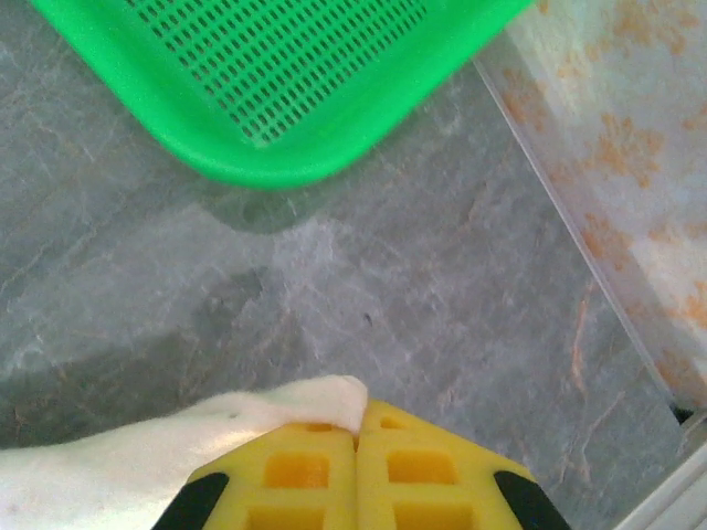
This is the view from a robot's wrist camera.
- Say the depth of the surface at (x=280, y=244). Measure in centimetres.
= 28.2
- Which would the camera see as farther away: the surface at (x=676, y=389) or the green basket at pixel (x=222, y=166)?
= surface at (x=676, y=389)
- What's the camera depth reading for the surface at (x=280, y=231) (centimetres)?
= 28.2
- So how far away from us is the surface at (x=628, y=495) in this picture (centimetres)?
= 33.2
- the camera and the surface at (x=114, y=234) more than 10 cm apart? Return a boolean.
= true
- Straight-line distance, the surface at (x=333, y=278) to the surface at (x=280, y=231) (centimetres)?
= 4.7
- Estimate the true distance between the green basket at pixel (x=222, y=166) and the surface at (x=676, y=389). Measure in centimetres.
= 41.7
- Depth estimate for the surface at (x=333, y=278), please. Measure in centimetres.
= 28.9
